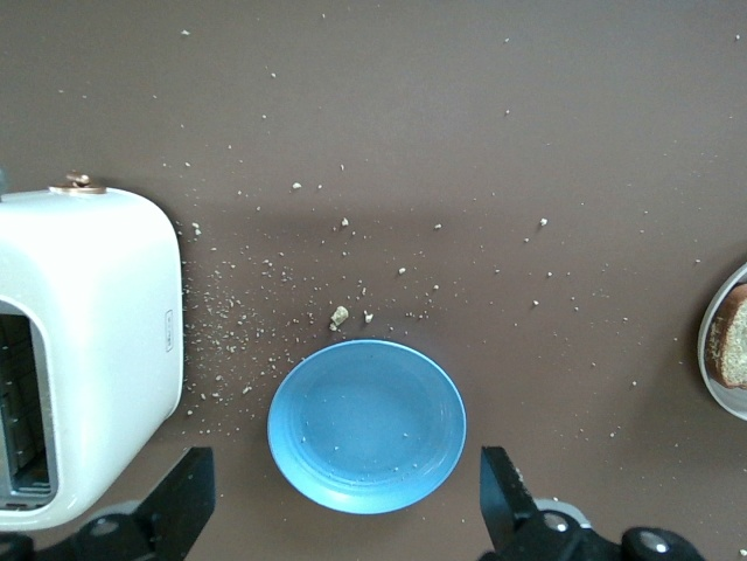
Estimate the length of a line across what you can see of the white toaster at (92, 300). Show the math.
Physical span ≈ 23.5 cm
Opposite edges: (92, 188), (92, 505)
Span in the image = 505 − 188 = 317 px
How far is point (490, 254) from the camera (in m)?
0.430
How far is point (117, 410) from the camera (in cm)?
32.2
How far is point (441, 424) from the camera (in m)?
0.462
